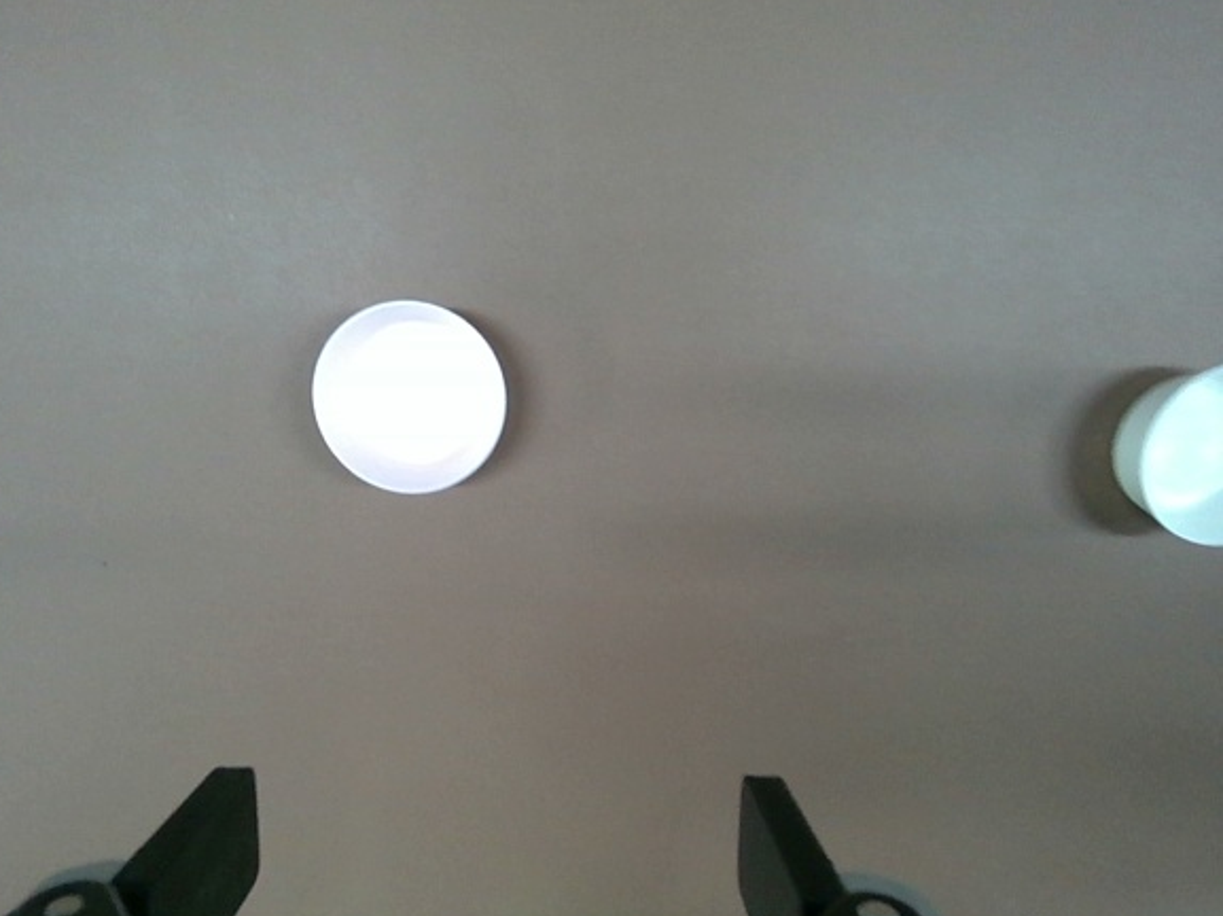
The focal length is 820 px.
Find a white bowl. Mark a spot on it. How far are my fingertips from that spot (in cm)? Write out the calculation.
Where the fingertips would meet: pixel (499, 822), depth ≈ 16.4 cm
White bowl: pixel (1168, 439), depth ≈ 53.7 cm
Forward = object depth − fingertip depth = 53.7 − 16.4 = 37.3 cm
Right of the fingertips ≈ 41.8 cm
Down from the fingertips ≈ -11.0 cm
Straight-line distance = √(forward² + right² + down²) = √(37.3² + 41.8² + (-11.0)²) = 57.1 cm
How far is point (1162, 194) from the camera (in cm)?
52.5
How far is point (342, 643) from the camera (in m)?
0.590
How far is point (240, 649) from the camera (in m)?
0.590
